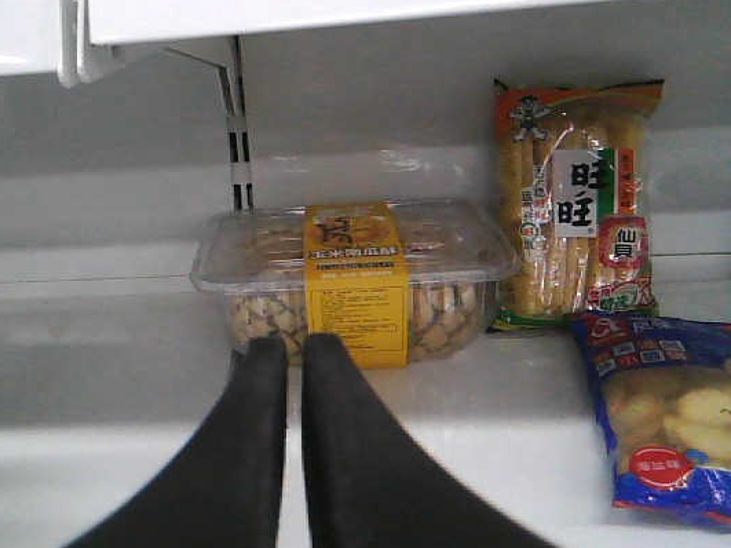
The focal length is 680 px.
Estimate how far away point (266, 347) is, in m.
0.109
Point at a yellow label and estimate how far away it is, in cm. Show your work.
Pixel: (355, 266)
Endpoints: (306, 287), (407, 284)
Size in pixels = √((407 - 306)² + (287 - 284)²) = 101 px
Real size ≈ 7.1 cm
Distance from the camera = focal length × real size / size in pixels = 680 × 7.1 / 101 = 47.8 cm
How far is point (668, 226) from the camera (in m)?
0.613
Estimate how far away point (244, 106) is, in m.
0.596
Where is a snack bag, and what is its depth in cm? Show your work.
Pixel: (570, 142)
Endpoints: (578, 89), (580, 311)
Size in pixels = √((580 - 578)² + (311 - 89)²) = 222 px
Real size ≈ 17.8 cm
Distance from the camera = focal length × real size / size in pixels = 680 × 17.8 / 222 = 54.5 cm
